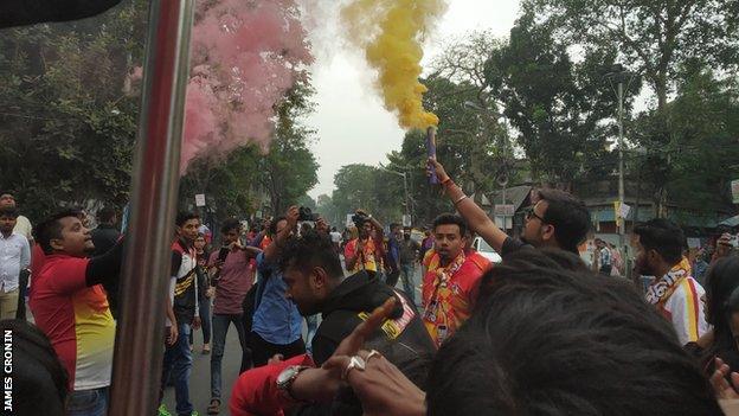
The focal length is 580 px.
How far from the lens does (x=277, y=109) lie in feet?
17.3

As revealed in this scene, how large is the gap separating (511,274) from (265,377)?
3.51ft

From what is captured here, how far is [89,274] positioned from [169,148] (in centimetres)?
216

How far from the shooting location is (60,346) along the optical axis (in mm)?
2963

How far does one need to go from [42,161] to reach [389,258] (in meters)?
6.95

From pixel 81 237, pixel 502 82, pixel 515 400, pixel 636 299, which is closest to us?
pixel 515 400

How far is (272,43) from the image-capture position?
4.21m

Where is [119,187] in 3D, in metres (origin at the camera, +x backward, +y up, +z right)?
(-11.23, 0.39, -4.83)

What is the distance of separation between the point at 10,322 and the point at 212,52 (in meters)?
2.99

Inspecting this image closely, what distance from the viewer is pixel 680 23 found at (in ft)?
90.0

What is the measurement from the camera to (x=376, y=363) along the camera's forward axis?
109 centimetres

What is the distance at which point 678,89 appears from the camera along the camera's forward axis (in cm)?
2752

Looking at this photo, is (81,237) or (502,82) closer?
(81,237)

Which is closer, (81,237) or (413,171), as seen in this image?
(81,237)

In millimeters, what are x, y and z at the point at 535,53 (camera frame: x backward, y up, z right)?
(-30531, 8068, 8719)

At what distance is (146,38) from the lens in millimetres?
1022

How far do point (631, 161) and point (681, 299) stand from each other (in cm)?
2788

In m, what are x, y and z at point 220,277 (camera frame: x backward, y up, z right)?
(-6.13, -0.74, -1.56)

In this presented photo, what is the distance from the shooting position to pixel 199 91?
4.35 m

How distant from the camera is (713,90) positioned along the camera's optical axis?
2409 cm

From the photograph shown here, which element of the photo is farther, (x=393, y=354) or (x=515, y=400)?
(x=393, y=354)

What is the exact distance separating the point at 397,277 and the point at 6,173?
7652 millimetres

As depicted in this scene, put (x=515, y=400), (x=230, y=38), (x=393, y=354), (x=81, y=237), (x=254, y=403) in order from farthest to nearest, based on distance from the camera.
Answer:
(x=230, y=38) > (x=81, y=237) > (x=254, y=403) > (x=393, y=354) > (x=515, y=400)
